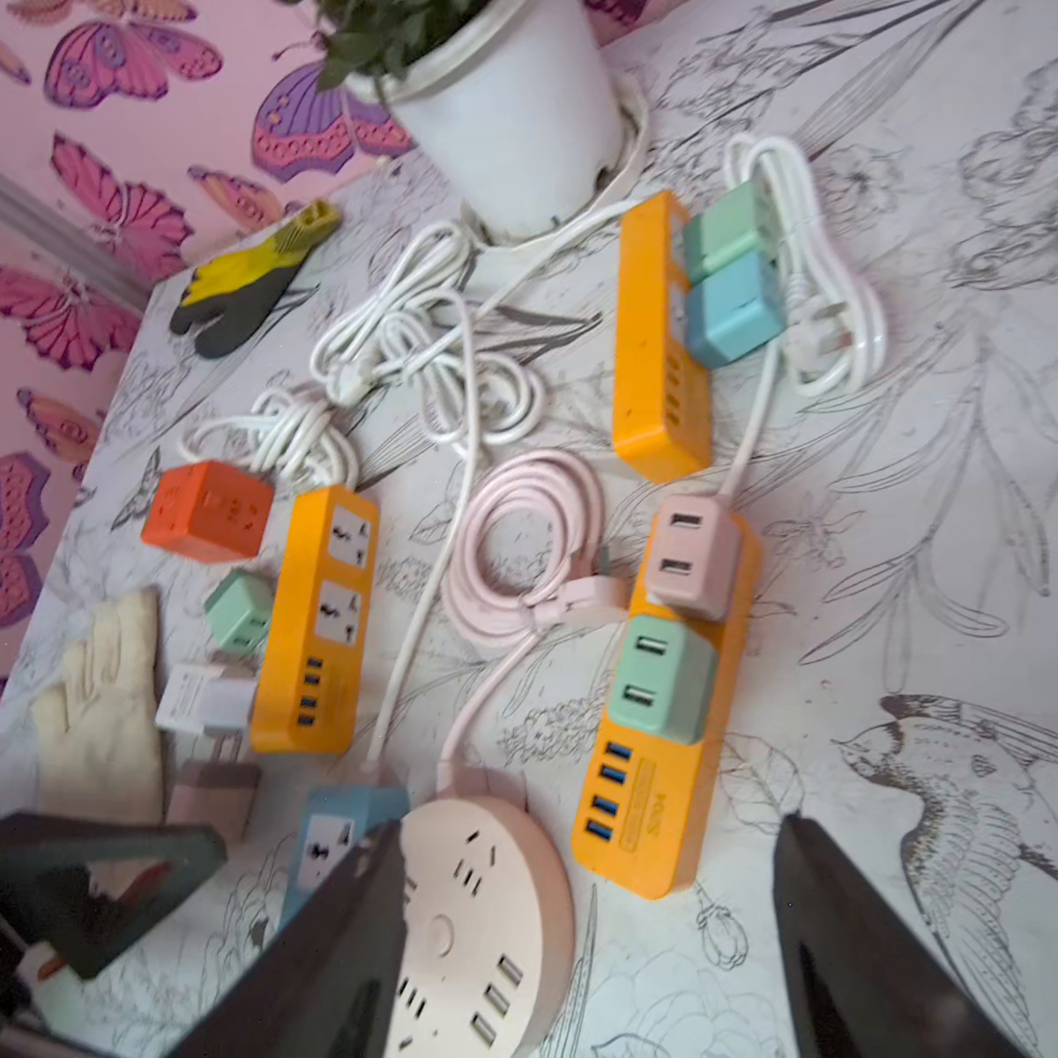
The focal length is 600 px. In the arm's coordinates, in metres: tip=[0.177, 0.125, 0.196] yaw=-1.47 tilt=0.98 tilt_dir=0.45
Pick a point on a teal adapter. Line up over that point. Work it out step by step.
Teal adapter: at (666, 674)
Spot straight below the gripper: (794, 831)
Error right in the picture ≈ -0.028 m
Error up in the picture ≈ 0.050 m
Picture right, in the arm's axes = (cos(yaw), sin(yaw)) = (cos(-1.47), sin(-1.47)) = (0.101, -0.995)
Picture up, in the arm's axes = (-sin(yaw), cos(yaw)) = (0.995, 0.101)
Move = error right * picture right + error up * picture up = -0.028 * (0.101, -0.995) + 0.050 * (0.995, 0.101) = (0.047, 0.033) m
New position = tip + move = (0.177, 0.125) + (0.047, 0.033) = (0.224, 0.158) m
Distance to move = sqrt(0.047^2 + 0.033^2) = 0.057 m
Lined up before moving (within 0.02 m)? 0.057 >= 0.02, so no
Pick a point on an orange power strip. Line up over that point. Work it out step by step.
Orange power strip: at (653, 777)
Spot straight below the gripper: (794, 831)
Error right in the picture ≈ -0.051 m
Error up in the picture ≈ 0.019 m
Picture right, in the arm's axes = (cos(yaw), sin(yaw)) = (cos(-1.47), sin(-1.47)) = (0.101, -0.995)
Picture up, in the arm's axes = (-sin(yaw), cos(yaw)) = (0.995, 0.101)
Move = error right * picture right + error up * picture up = -0.051 * (0.101, -0.995) + 0.019 * (0.995, 0.101) = (0.014, 0.053) m
New position = tip + move = (0.177, 0.125) + (0.014, 0.053) = (0.191, 0.178) m
Distance to move = sqrt(0.014^2 + 0.053^2) = 0.055 m
Lined up before moving (within 0.02 m)? 0.055 >= 0.02, so no
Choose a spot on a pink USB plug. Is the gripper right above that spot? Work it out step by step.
Pink USB plug: at (695, 534)
Spot straight below the gripper: (794, 831)
Error right in the picture ≈ -0.012 m
Error up in the picture ≈ 0.099 m
Picture right, in the arm's axes = (cos(yaw), sin(yaw)) = (cos(-1.47), sin(-1.47)) = (0.101, -0.995)
Picture up, in the arm's axes = (-sin(yaw), cos(yaw)) = (0.995, 0.101)
Move = error right * picture right + error up * picture up = -0.012 * (0.101, -0.995) + 0.099 * (0.995, 0.101) = (0.097, 0.022) m
New position = tip + move = (0.177, 0.125) + (0.097, 0.022) = (0.274, 0.147) m
Distance to move = sqrt(0.097^2 + 0.022^2) = 0.099 m
Lined up (within 0.02 m)? 0.099 >= 0.02, so no
